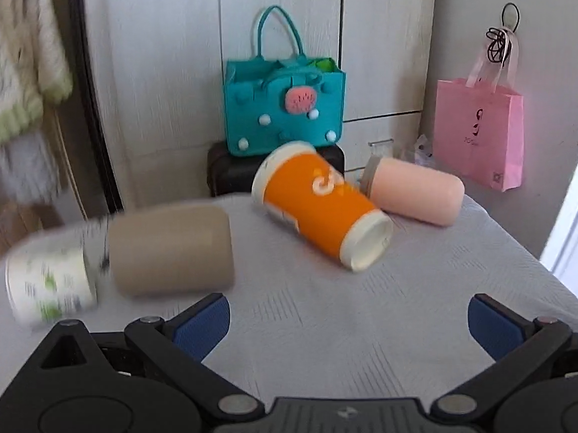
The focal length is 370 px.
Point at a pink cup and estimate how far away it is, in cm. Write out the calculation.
Pixel: (413, 194)
Edge pixels: (361, 177), (462, 205)
Size in pixels = sqrt((462 - 361)^2 + (205 - 177)^2) = 105 px
Real size: about 11.8 cm
Depth = focal length * real size / size in pixels = 370 * 11.8 / 105 = 41.6 cm
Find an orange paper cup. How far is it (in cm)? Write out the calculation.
Pixel: (320, 206)
Edge pixels: (265, 158), (383, 253)
Size in pixels = sqrt((383 - 265)^2 + (253 - 158)^2) = 151 px
Real size: about 15.3 cm
Depth = focal length * real size / size in pixels = 370 * 15.3 / 151 = 37.5 cm
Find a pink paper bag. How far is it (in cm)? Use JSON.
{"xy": [483, 136], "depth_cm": 94.4}
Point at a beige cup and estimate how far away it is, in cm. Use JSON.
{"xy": [173, 251], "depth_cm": 27.3}
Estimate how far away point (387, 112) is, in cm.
123.0
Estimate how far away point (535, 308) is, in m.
0.316
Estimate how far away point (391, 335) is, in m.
0.289
